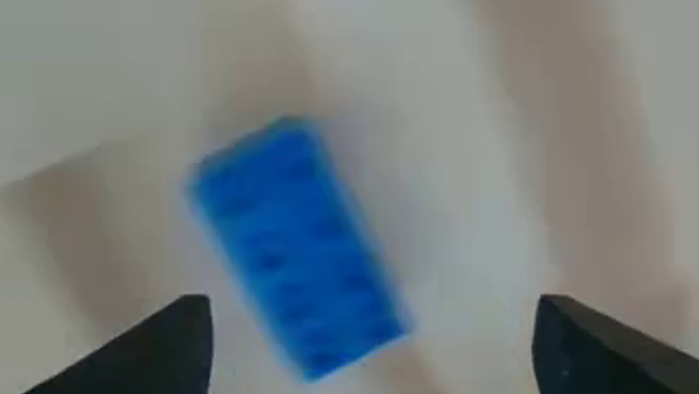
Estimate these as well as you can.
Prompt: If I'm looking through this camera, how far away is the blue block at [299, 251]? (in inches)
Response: About 7 inches

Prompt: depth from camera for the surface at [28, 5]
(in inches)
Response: About 6 inches

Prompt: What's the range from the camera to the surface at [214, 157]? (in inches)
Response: About 7 inches

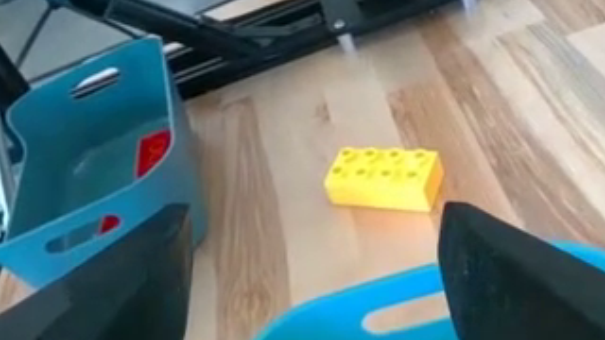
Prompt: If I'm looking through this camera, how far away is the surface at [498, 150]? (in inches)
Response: About 15 inches

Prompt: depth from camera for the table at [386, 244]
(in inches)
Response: About 14 inches

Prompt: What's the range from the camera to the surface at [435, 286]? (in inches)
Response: About 9 inches

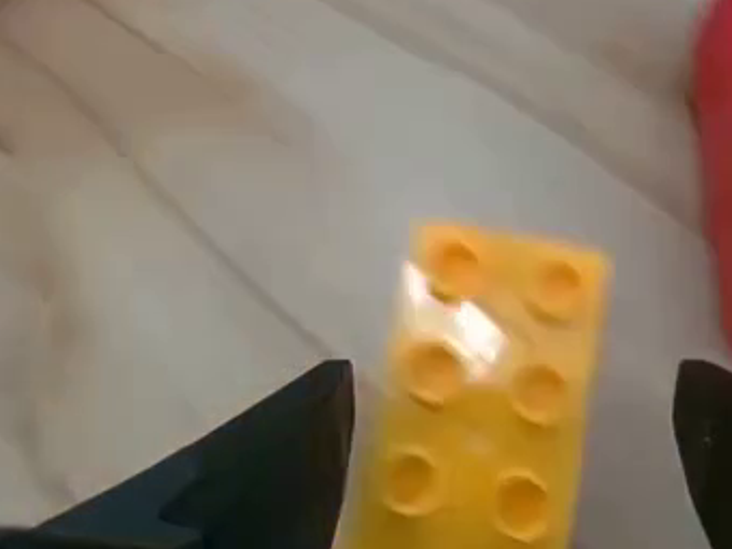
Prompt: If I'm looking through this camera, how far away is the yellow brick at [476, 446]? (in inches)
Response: About 4 inches

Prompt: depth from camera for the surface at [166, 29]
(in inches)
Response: About 6 inches

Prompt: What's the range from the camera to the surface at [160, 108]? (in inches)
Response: About 6 inches

